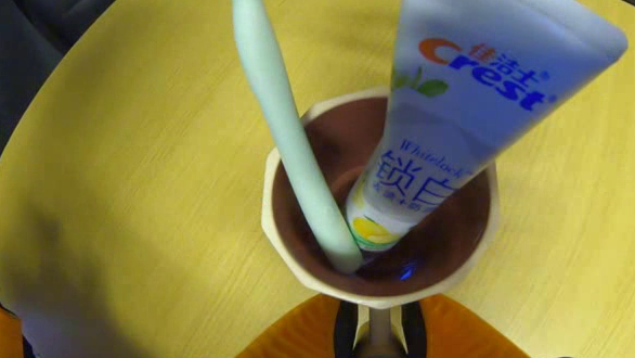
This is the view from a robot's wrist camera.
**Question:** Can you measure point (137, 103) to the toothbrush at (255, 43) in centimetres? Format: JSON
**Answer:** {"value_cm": 30.9}

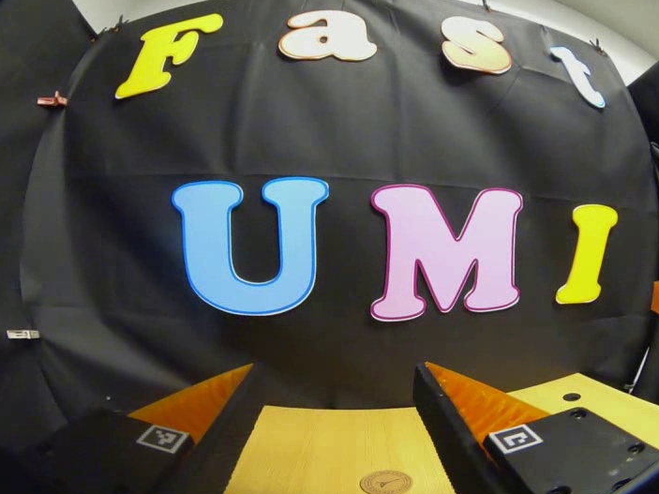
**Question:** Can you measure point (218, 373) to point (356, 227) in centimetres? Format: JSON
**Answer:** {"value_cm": 53.2}

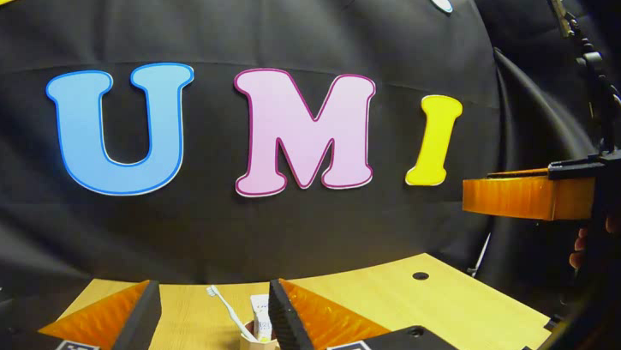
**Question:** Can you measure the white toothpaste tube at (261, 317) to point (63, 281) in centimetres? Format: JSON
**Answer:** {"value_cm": 61.0}

